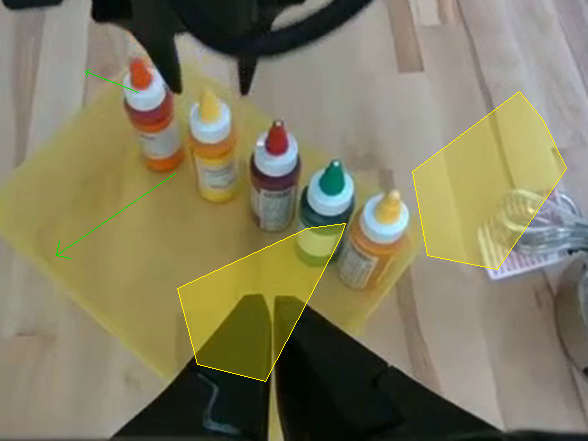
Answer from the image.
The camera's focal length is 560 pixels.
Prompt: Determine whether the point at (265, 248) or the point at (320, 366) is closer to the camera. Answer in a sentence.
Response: The point at (265, 248) and the point at (320, 366) differ in depth, and the closer of them is the point at (320, 366).

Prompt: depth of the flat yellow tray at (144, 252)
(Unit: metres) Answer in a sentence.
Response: The picture puts the flat yellow tray at (144, 252) at a depth of 0.422 m.

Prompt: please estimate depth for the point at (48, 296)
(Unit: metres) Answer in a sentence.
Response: The camera's distance to the point at (48, 296) comes out to 0.402 m.

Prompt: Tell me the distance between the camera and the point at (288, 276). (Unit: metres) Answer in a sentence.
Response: The point at (288, 276) appears at a camera distance of 0.422 m.

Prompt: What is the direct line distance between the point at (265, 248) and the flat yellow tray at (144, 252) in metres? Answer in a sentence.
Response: The distance of the point at (265, 248) from the flat yellow tray at (144, 252) is about 0.094 m.

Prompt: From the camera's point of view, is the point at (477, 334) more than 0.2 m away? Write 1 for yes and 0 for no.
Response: 1

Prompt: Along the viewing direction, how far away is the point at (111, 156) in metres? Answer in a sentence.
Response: The point at (111, 156) appears at a camera distance of 0.456 m.

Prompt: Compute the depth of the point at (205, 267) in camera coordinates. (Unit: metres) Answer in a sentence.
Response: The estimated depth of the point at (205, 267) from the camera is 0.420 m.

